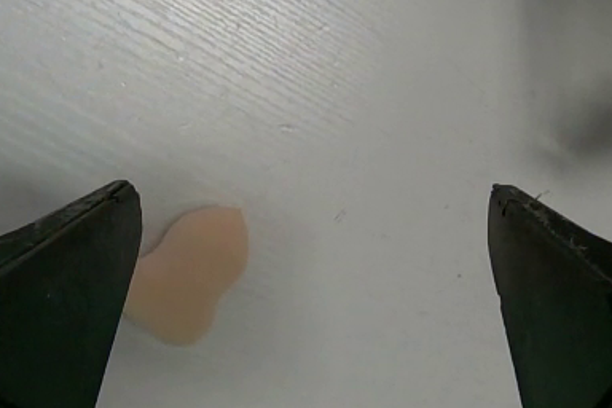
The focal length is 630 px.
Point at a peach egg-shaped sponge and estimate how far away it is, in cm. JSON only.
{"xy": [180, 281], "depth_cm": 23.7}
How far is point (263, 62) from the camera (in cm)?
26.6
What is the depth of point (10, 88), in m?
0.23
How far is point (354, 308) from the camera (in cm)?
29.6
